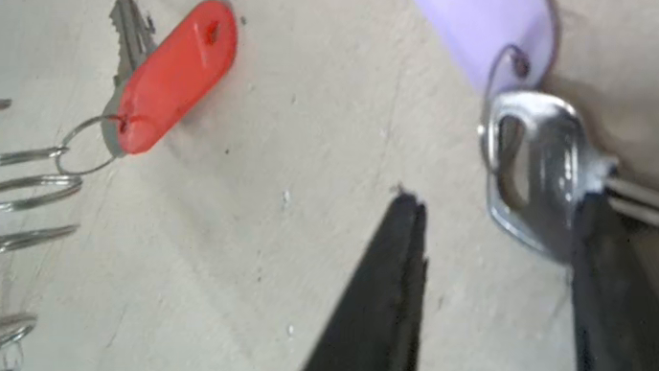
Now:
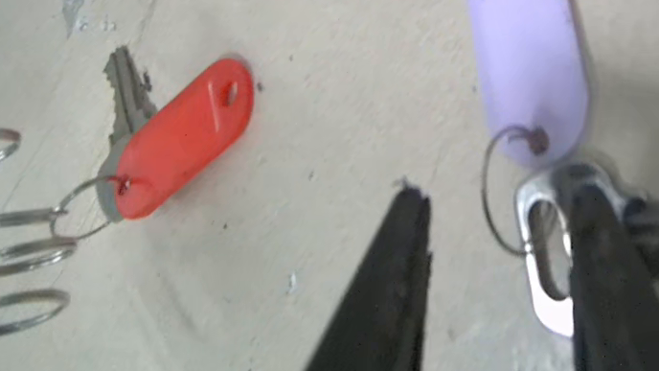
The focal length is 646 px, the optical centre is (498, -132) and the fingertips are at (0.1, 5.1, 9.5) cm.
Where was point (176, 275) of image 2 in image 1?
[192, 197]
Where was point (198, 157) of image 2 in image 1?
[191, 92]
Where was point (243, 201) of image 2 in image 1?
[240, 127]
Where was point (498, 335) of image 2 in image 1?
[463, 235]
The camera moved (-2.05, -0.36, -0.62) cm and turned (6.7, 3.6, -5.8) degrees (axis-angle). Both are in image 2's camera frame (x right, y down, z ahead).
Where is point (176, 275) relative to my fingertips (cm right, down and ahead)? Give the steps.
Match in image 1: (192, 197)
Lens distortion: small
With the camera's turn undone = (192, 197) rotated by (-6.7, -3.6, 5.8) degrees = (77, 273)
Disparity in x = 77 − 176 = -99 px
Pixels from centre = 77 − 498 = -421 px
Depth = (focal length × move right − pixels from centre × move ahead) / disparity = (646 × (-2.05) − (-421) × (-0.62)) / (-99) = (-1324.3 − 261.02) / (-99) = -1585.32 / (-99) = 16.0 cm
Right of the camera ≈ -8.0 cm
Down from the camera ≈ 9.4 cm
From the fingertips = (right, down, depth) − fingertips = (-8.0, 9.4, 16.0) − (0.1, 5.1, 9.5) = (-8.1, 4.3, 6.5) cm
Is that point where the fingertips would close? no
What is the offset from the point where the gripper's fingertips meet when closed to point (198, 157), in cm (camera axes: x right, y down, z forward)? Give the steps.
Match in image 1: (191, 92)
Lens distortion: small
With the camera's turn undone = (191, 92) rotated by (-6.7, -3.6, 5.8) degrees = (96, 152)
Disparity in x = 96 − 198 = -102 px
Pixels from centre = 96 − 498 = -402 px
Depth = (focal length × move right − pixels from centre × move ahead) / disparity = (646 × (-2.05) − (-402) × (-0.62)) / (-102) = (-1324.3 − 249.24) / (-102) = -1573.54 / (-102) = 15.4 cm
Right of the camera ≈ -7.2 cm
Down from the camera ≈ 6.4 cm
From the fingertips = (right, down, depth) − fingertips = (-7.2, 6.4, 15.4) − (0.1, 5.1, 9.5) = (-7.3, 1.3, 5.9) cm
Is that point where the fingertips would close? no
